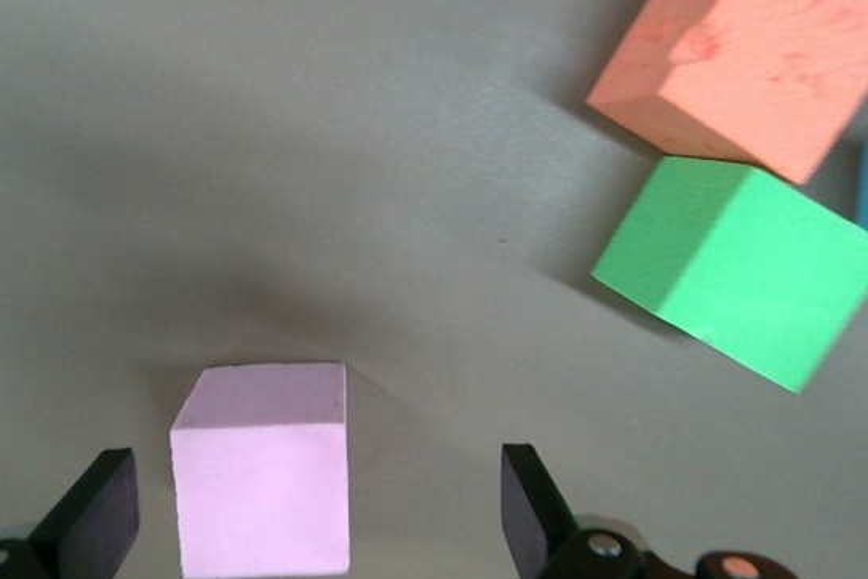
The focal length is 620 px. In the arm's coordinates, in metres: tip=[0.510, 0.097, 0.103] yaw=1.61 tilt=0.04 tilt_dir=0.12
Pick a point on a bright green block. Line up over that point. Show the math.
Bright green block: at (720, 250)
Spot straight below the gripper: (332, 334)
Gap right in the image ≈ 0.135 m
Gap up in the image ≈ 0.045 m
Image right, in the arm's axes = (cos(yaw), sin(yaw)) = (cos(1.61), sin(1.61)) = (-0.039, 0.999)
Image up, in the arm's axes = (-sin(yaw), cos(yaw)) = (-0.999, -0.039)
Move = gap right × image right + gap up × image up = 0.135 × (-0.039, 0.999) + 0.045 × (-0.999, -0.039) = (-0.050, 0.133) m
Goal = tip + move = (0.510, 0.097) + (-0.050, 0.133) = (0.460, 0.230) m
Length of the move = √((-0.050)² + 0.133²) = 0.142 m
Lined up to begin with (within 0.02 m)? 0.142 ≥ 0.02, so no
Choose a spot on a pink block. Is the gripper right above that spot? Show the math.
Pink block: at (258, 431)
Spot straight below the gripper: (332, 334)
Gap right in the image ≈ -0.025 m
Gap up in the image ≈ -0.016 m
Image right, in the arm's axes = (cos(yaw), sin(yaw)) = (cos(1.61), sin(1.61)) = (-0.039, 0.999)
Image up, in the arm's axes = (-sin(yaw), cos(yaw)) = (-0.999, -0.039)
Move = gap right × image right + gap up × image up = -0.025 × (-0.039, 0.999) + (-0.016) × (-0.999, -0.039) = (0.017, -0.024) m
Goal = tip + move = (0.510, 0.097) + (0.017, -0.024) = (0.527, 0.073) m
Length of the move = √(0.017² + (-0.024)²) = 0.029 m
Lined up (within 0.02 m)? 0.029 ≥ 0.02, so no
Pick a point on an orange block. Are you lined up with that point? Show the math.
Orange block: at (742, 61)
Spot straight below the gripper: (332, 334)
Gap right in the image ≈ 0.136 m
Gap up in the image ≈ 0.107 m
Image right, in the arm's axes = (cos(yaw), sin(yaw)) = (cos(1.61), sin(1.61)) = (-0.039, 0.999)
Image up, in the arm's axes = (-sin(yaw), cos(yaw)) = (-0.999, -0.039)
Move = gap right × image right + gap up × image up = 0.136 × (-0.039, 0.999) + 0.107 × (-0.999, -0.039) = (-0.112, 0.132) m
Goal = tip + move = (0.510, 0.097) + (-0.112, 0.132) = (0.398, 0.229) m
Length of the move = √((-0.112)² + 0.132²) = 0.173 m
Lined up (within 0.02 m)? 0.173 ≥ 0.02, so no
